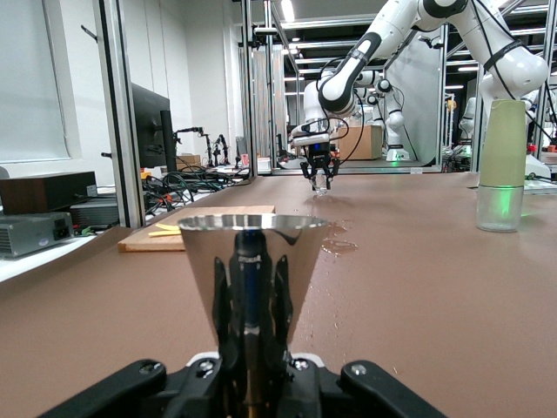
Question: Let me know the depth of pixel (486, 140).
Answer: ~0.62 meters.

Question: Pick the nearer of the metal cup at pixel (252, 252) and pixel (41, 106).
Answer: The metal cup at pixel (252, 252).

Question: What depth does the camera see pixel (24, 92) at?
Answer: ~2.57 meters.

Question: Find the distance between pixel (171, 154) and the camera.
Answer: ~1.41 meters.

Question: Does pixel (93, 180) or pixel (26, 71) sit farther from the camera?
Answer: Pixel (26, 71).

Question: Not the pixel distance, the real one: how far is pixel (171, 154) from pixel (93, 180)?
Answer: ~0.57 meters.

